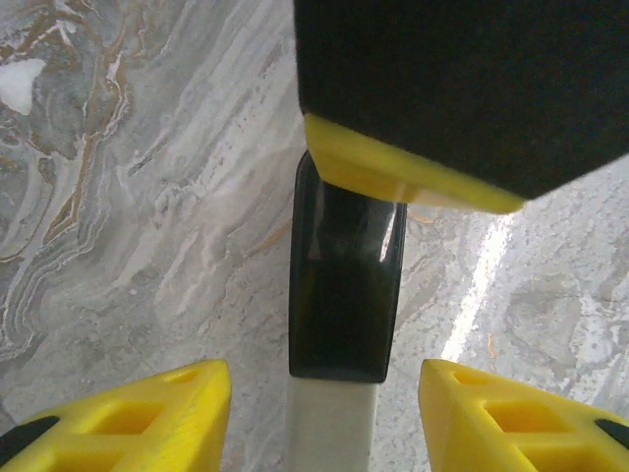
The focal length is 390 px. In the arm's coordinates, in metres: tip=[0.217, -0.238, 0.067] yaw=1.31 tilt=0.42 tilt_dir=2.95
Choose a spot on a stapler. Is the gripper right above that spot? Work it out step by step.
Stapler: pixel (344, 295)
Spot straight below the gripper: (327, 352)
Gap right in the image ~ 0.006 m
Gap up in the image ~ 0.018 m
Image right, in the arm's axes = (cos(yaw), sin(yaw)) = (cos(1.31), sin(1.31)) = (0.258, 0.966)
Image up, in the arm's axes = (-sin(yaw), cos(yaw)) = (-0.966, 0.258)
Move = gap right * image right + gap up * image up = 0.006 * (0.258, 0.966) + 0.018 * (-0.966, 0.258) = (-0.016, 0.010) m
Target = tip + move = (0.217, -0.238) + (-0.016, 0.010) = (0.201, -0.228) m
Distance to move = sqrt((-0.016)**2 + 0.010**2) = 0.019 m
Lined up (within 0.02 m)? 0.019 < 0.02, so yes
